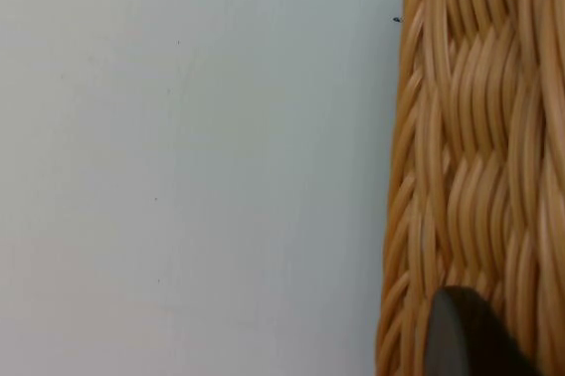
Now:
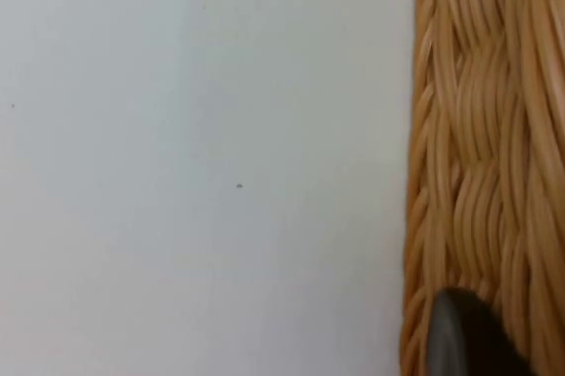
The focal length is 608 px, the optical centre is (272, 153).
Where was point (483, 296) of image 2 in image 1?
on the gripper
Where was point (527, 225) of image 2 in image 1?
moved
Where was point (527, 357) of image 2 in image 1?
on the gripper
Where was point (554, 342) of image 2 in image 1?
on the gripper
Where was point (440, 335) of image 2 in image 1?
on the gripper
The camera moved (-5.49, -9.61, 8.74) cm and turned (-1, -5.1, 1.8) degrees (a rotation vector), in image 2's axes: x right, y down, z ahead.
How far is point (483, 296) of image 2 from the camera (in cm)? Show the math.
Match in image 1: it moves with the camera, so can't triangulate
Depth ~ 11.8 cm
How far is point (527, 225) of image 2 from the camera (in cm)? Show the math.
Match in image 1: it moved, so can't triangulate
Depth ~ 9.9 cm
